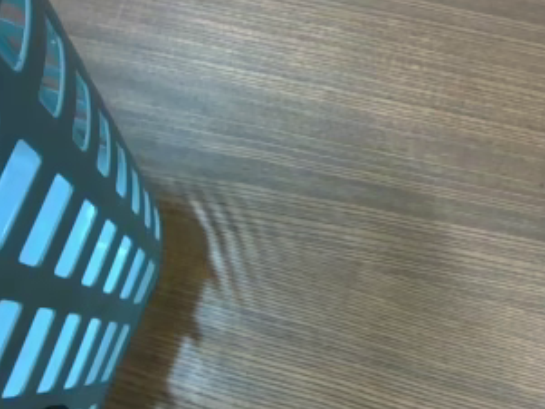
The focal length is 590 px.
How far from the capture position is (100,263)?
9.32 inches

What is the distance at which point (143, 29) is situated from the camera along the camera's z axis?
38.3 centimetres

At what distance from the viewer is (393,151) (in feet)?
1.117

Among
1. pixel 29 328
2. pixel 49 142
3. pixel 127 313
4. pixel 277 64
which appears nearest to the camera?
pixel 49 142

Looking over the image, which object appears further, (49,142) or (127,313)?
(127,313)

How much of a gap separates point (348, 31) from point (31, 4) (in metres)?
0.250

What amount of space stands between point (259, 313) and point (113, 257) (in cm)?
10.0

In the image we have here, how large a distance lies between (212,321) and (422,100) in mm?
176

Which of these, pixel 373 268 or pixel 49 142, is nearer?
pixel 49 142

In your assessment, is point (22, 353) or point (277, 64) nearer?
point (22, 353)

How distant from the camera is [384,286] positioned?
31.8 cm

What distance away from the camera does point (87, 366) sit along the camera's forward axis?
26.0cm

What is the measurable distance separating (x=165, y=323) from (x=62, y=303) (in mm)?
122

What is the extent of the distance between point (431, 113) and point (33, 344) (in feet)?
0.804

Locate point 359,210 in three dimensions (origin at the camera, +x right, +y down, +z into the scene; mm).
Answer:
(50, 4, 332)

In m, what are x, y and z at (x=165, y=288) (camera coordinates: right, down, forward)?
(-0.056, 0.046, 0.333)

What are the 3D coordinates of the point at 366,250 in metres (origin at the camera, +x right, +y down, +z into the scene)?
(0.053, 0.026, 0.325)

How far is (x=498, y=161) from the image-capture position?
0.331 meters

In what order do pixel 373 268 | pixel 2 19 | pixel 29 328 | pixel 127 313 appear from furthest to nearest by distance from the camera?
pixel 373 268 > pixel 127 313 > pixel 29 328 > pixel 2 19

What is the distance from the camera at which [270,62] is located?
366 millimetres

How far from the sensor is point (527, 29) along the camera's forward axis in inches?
13.92

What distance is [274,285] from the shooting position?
0.326 m

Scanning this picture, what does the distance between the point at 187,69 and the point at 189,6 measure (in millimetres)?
44
